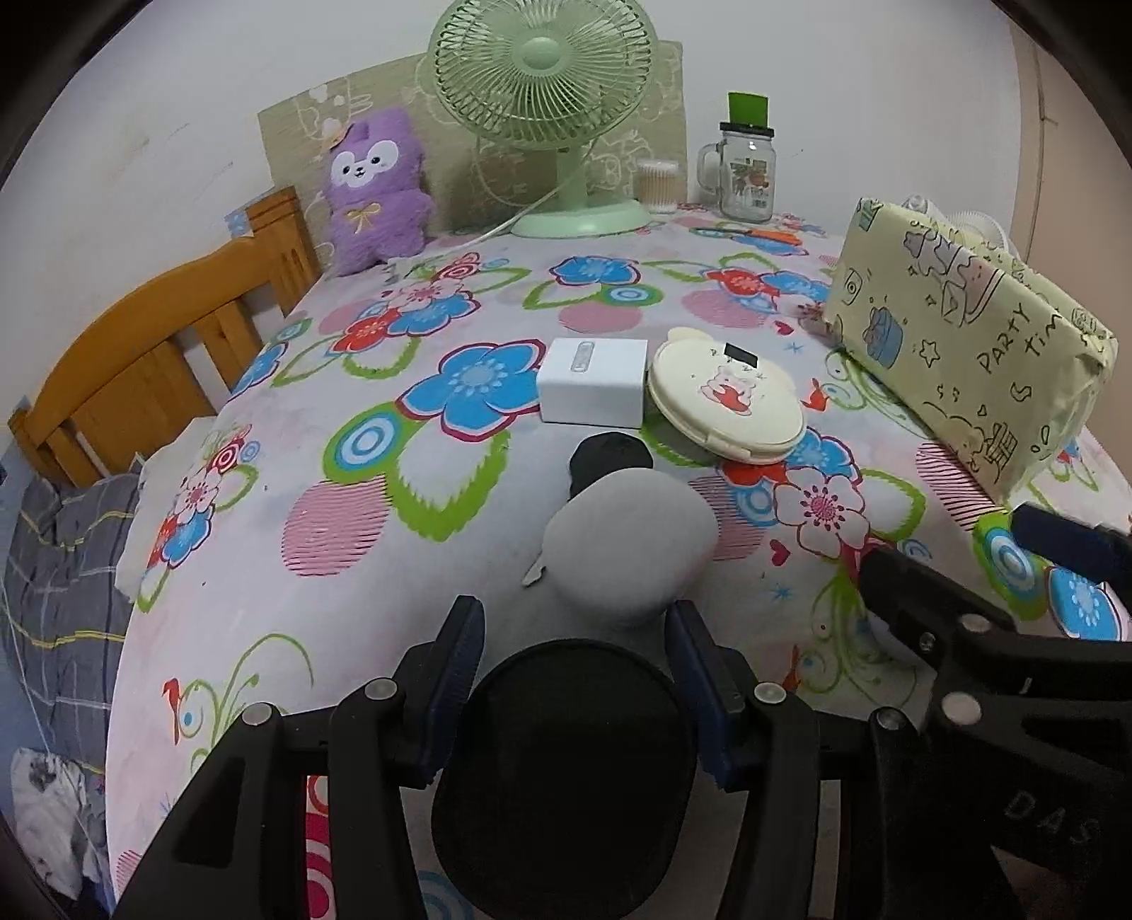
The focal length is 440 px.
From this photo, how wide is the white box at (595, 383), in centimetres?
around 4.5 cm
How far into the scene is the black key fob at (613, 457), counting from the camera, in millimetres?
around 168 mm
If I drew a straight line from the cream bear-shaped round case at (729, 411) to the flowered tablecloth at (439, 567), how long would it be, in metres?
around 0.124 m
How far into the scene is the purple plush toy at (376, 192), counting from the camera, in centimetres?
around 37.4 cm
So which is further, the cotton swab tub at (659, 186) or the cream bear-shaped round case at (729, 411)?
the cotton swab tub
